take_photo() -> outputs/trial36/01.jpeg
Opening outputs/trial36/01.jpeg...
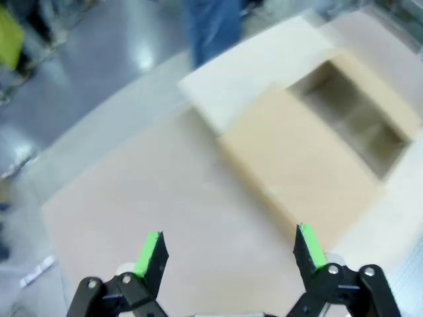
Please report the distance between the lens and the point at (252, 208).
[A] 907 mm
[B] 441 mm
[B]
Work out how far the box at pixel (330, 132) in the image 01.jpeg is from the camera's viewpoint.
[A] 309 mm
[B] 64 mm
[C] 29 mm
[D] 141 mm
[A]
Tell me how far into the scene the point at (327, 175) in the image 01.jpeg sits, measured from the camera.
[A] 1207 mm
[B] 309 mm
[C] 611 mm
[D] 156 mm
[B]
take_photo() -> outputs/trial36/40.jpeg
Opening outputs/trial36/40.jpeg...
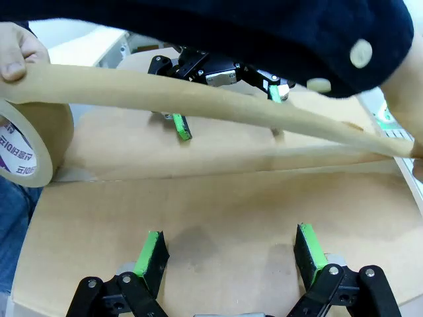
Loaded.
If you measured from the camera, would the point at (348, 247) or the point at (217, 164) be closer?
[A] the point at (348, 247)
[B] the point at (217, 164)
[A]
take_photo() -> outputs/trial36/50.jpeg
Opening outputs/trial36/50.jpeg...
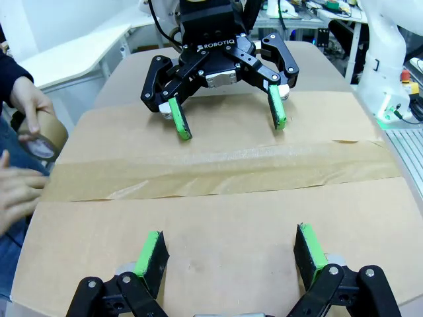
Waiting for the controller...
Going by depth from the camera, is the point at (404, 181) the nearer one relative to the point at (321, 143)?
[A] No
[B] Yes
[B]
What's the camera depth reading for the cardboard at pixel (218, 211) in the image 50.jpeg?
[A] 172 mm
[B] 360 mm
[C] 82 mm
[A]
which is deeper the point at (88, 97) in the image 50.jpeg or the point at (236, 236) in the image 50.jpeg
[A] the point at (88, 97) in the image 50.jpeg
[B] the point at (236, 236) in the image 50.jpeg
[A]
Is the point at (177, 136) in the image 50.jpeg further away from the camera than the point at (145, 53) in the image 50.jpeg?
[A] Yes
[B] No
[B]
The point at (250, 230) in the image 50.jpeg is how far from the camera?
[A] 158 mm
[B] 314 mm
[A]
